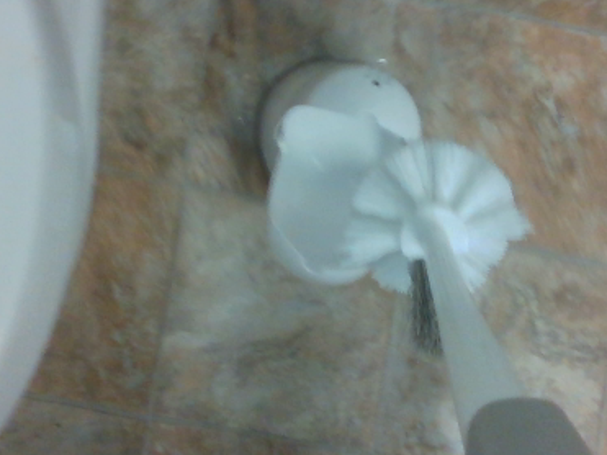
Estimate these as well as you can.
Please report the distance between the lens and the point at column 421, row 49. I need it in meters.
0.873 m
Please report the distance between the lens and the holder @ column 331, row 143. I need it in meters.
0.762 m
Please report the distance between the lens and the point at column 584, row 228. I need it in meters.
0.893 m
Please report the distance between the lens and the point at column 431, row 403. I need it in meters.
0.893 m
Please report the distance between the lens and the point at column 7, row 79. I need it in meters.
0.491 m
Please report the distance between the lens and the point at column 429, row 423. I need it in meters.
0.894 m
